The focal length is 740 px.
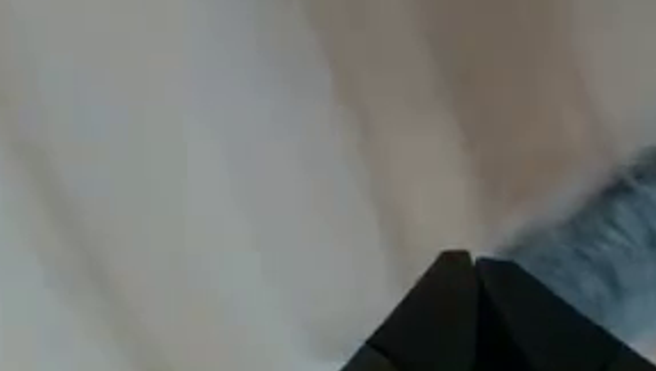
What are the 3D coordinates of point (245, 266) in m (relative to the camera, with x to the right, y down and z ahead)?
(-0.016, 0.016, 0.153)

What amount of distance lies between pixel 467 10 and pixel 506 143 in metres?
0.025

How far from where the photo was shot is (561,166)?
0.130 meters

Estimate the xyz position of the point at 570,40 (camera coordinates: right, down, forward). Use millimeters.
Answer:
(40, -24, 119)

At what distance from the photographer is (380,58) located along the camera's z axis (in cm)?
12.7

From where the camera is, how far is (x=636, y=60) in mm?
119

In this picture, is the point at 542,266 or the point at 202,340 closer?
the point at 542,266

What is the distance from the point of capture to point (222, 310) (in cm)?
15.9

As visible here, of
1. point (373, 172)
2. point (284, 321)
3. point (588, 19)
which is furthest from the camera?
point (284, 321)

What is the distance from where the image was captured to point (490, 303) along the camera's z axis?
84mm

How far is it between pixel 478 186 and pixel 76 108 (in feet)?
0.248

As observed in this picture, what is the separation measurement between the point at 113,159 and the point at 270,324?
0.046 metres

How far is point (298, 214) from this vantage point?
0.144 meters

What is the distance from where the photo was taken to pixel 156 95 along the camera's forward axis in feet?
0.450

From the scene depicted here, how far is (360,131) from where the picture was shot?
134 millimetres

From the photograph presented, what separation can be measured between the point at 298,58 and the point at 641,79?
0.059 m

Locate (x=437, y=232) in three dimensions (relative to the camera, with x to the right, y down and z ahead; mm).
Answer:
(21, 9, 141)

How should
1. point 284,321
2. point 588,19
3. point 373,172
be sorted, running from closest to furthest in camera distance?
point 588,19, point 373,172, point 284,321

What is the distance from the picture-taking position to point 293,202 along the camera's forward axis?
143 mm

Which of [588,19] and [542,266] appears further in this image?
[542,266]

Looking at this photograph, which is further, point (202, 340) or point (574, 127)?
point (202, 340)

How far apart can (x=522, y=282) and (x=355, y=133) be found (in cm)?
5.3
